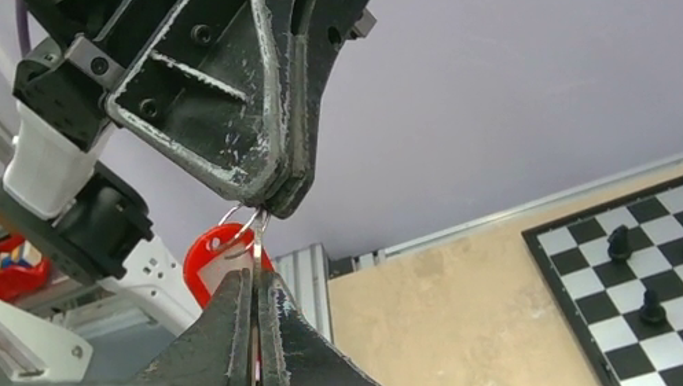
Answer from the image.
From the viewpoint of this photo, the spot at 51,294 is 118.0 cm away.
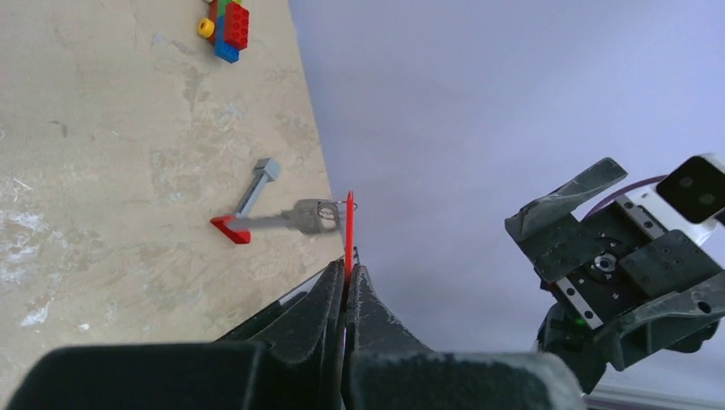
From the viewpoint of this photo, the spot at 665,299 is 22.2 cm away.
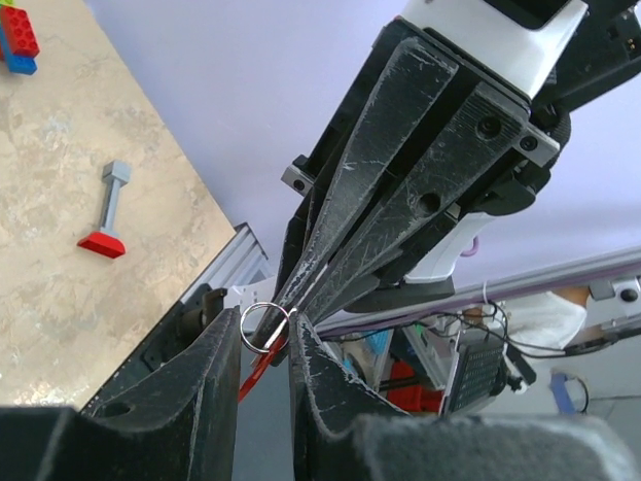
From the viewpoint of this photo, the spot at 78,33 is 75.1 cm away.
